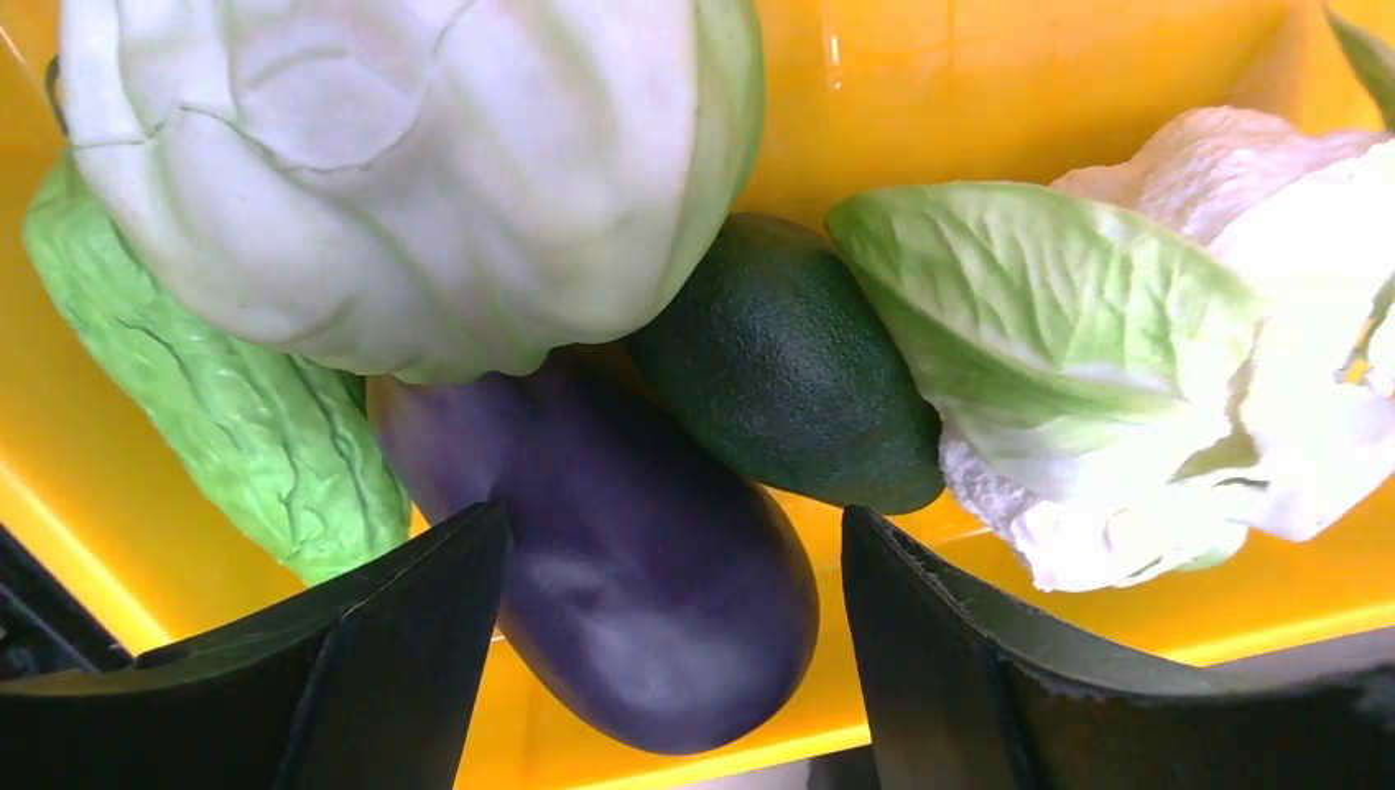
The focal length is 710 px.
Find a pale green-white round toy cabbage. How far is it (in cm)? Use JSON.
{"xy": [412, 165], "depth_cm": 8.6}
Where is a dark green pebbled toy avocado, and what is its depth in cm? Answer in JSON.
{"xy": [790, 381], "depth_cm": 14.9}
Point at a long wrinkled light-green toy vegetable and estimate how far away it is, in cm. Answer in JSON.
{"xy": [214, 395], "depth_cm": 14.3}
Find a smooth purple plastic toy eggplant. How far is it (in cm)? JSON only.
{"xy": [658, 642], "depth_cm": 14.5}
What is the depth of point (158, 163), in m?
0.086
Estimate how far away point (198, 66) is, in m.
0.082
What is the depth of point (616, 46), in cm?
8.5
